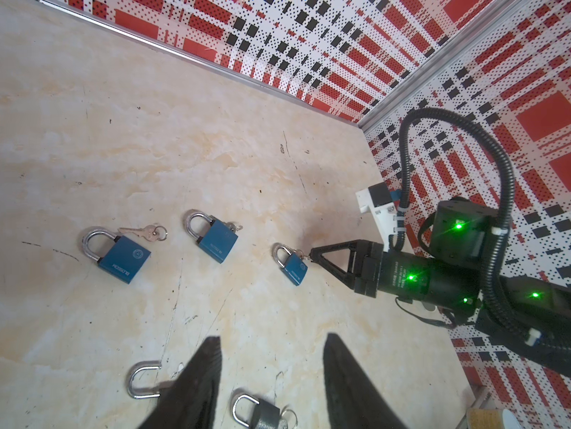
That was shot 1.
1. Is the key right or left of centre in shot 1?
Left.
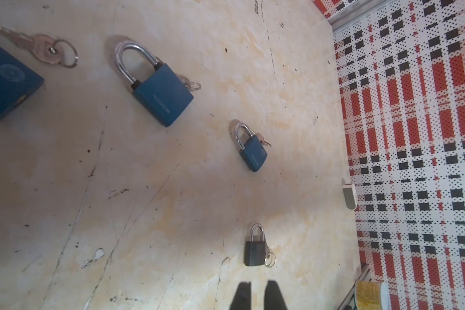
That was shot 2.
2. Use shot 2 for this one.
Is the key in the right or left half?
Left.
